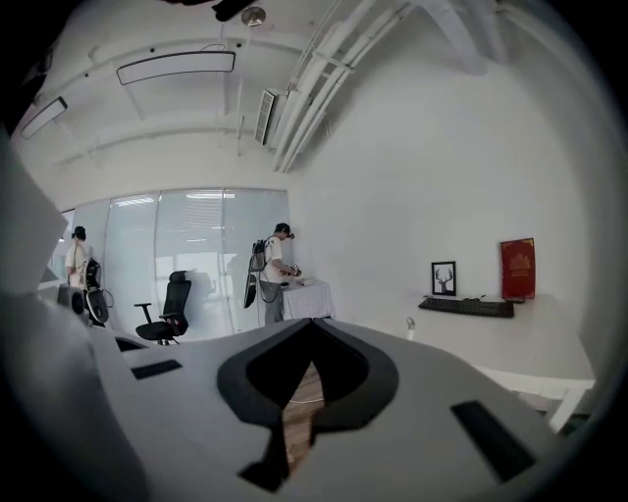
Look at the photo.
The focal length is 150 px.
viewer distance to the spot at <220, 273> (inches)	75
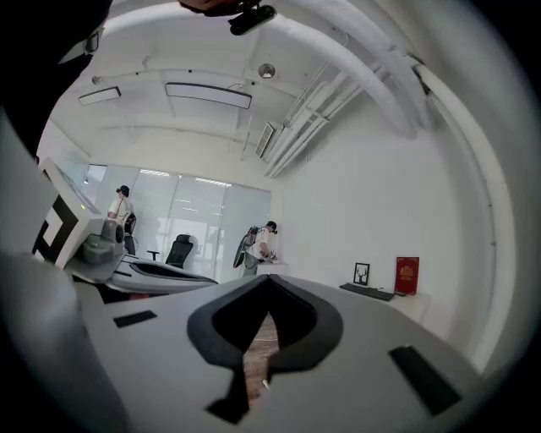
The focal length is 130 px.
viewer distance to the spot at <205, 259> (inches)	90
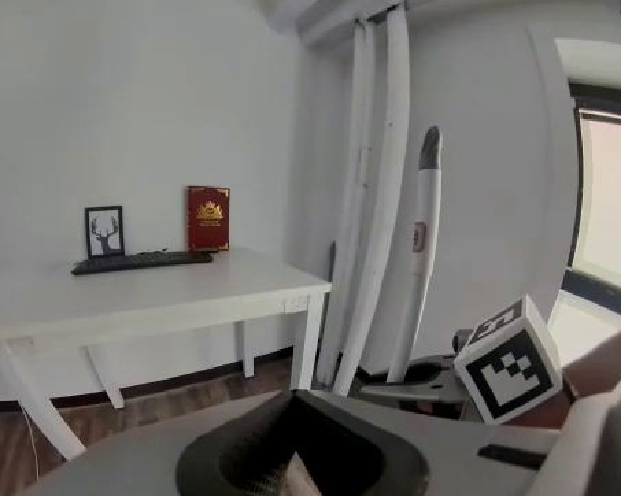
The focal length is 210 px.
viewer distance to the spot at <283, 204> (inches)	42
